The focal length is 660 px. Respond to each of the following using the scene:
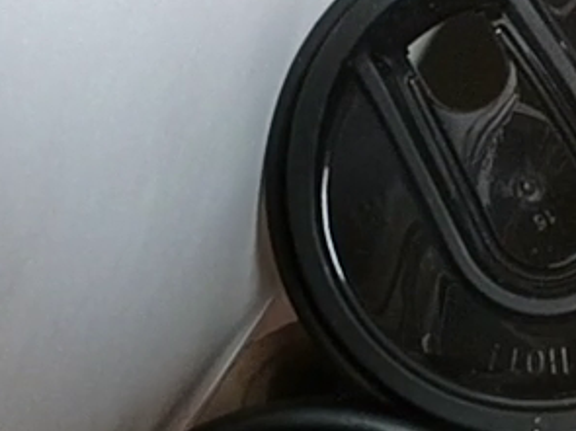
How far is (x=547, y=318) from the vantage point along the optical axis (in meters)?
0.10

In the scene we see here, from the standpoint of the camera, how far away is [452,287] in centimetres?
10.4

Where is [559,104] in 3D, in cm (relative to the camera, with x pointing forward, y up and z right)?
(10.0, 1.9, 4.3)

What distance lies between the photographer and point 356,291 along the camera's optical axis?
0.352ft

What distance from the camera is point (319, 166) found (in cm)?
11.1

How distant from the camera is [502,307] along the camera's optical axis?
0.10 meters

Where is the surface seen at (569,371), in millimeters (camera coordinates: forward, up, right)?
(96, -24, 45)

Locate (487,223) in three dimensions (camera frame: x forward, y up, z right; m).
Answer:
(0.103, -0.001, 0.032)

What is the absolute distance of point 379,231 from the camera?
0.11 metres

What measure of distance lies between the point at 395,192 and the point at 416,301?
0.061ft

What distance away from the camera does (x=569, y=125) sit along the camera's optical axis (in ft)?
0.33

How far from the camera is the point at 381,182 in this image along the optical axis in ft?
0.36

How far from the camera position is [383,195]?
0.358 ft
